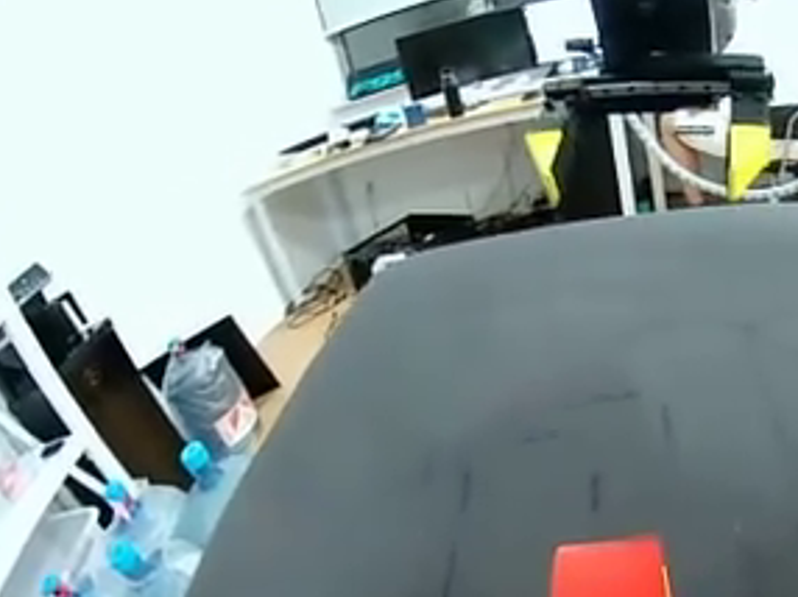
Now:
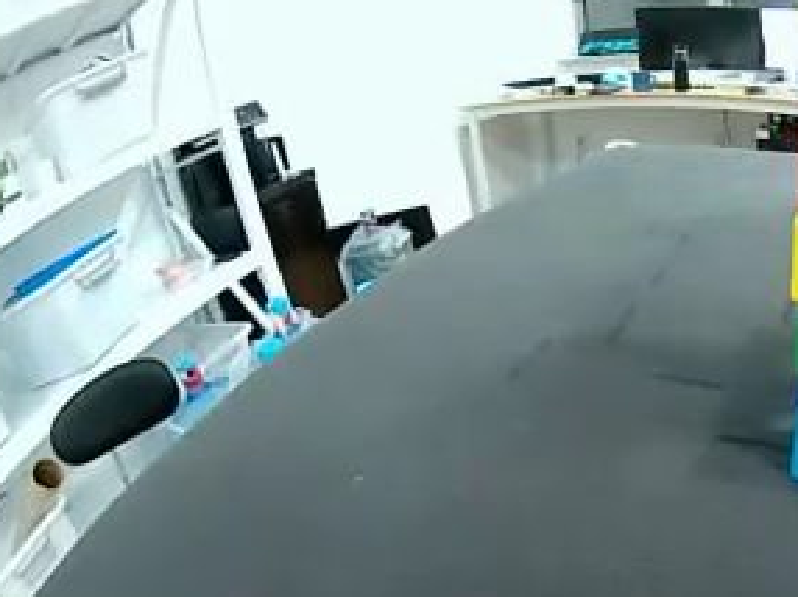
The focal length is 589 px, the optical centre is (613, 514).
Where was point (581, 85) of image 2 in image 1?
[356, 134]
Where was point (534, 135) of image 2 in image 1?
[321, 196]
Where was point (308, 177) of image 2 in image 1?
[106, 328]
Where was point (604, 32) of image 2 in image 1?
[369, 69]
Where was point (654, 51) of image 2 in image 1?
[422, 76]
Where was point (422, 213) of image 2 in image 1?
[228, 325]
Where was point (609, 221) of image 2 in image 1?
[384, 455]
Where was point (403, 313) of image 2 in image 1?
out of view
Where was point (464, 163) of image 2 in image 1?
[259, 245]
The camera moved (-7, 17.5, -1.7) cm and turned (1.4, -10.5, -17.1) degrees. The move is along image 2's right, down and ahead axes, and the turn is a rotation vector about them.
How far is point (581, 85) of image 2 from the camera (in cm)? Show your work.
Match in image 1: (356, 134)
Lens distortion: too large to triangulate
Depth by eye: about 224.4 cm
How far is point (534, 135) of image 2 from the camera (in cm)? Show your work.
Match in image 1: (321, 196)
Lens distortion: too large to triangulate
Depth by eye: about 284.8 cm
